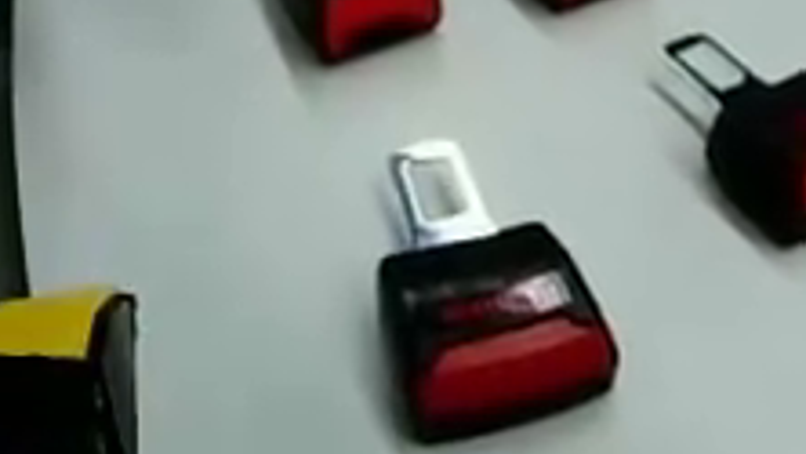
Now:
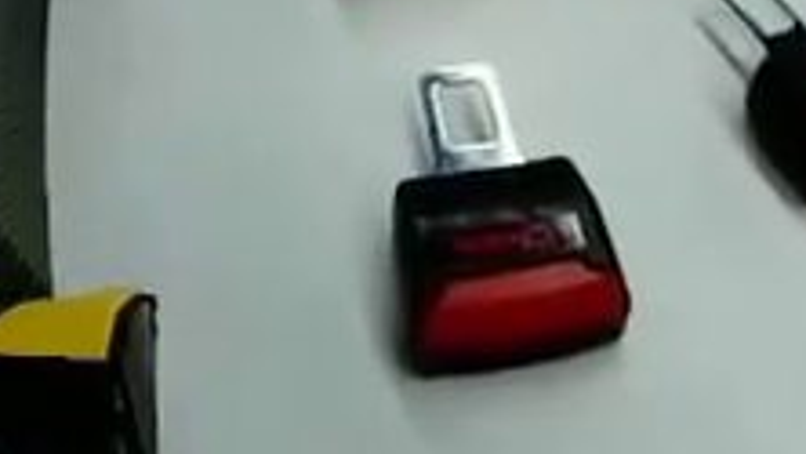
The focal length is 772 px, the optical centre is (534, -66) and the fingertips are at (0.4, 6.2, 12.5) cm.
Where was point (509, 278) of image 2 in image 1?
[499, 341]
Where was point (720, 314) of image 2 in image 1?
[701, 356]
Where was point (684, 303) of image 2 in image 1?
[665, 350]
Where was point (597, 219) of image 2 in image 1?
[577, 278]
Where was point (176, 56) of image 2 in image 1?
[142, 149]
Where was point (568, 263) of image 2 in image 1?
[554, 321]
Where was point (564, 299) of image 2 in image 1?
[553, 356]
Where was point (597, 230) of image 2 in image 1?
[579, 288]
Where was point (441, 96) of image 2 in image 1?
[411, 174]
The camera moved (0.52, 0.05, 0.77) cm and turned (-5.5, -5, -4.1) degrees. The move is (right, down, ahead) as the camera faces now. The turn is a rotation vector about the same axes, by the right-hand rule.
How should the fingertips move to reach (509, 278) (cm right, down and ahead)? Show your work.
In image 1: (499, 341)
Lens distortion: too large to triangulate
Depth by eye ≈ 15.6 cm
Right of the camera ≈ -0.5 cm
Down from the camera ≈ 7.5 cm
From the fingertips = (right, down, depth) − fingertips = (-0.5, 7.5, 15.6) − (0.4, 6.2, 12.5) = (-0.9, 1.3, 3.1) cm
Between the fingers? no
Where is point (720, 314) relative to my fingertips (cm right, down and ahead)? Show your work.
In image 1: (701, 356)
Lens distortion: too large to triangulate
Depth by eye ≈ 17.7 cm
Right of the camera ≈ 4.8 cm
Down from the camera ≈ 9.8 cm
From the fingertips = (right, down, depth) − fingertips = (4.8, 9.8, 17.7) − (0.4, 6.2, 12.5) = (4.4, 3.6, 5.2) cm
Between the fingers? no
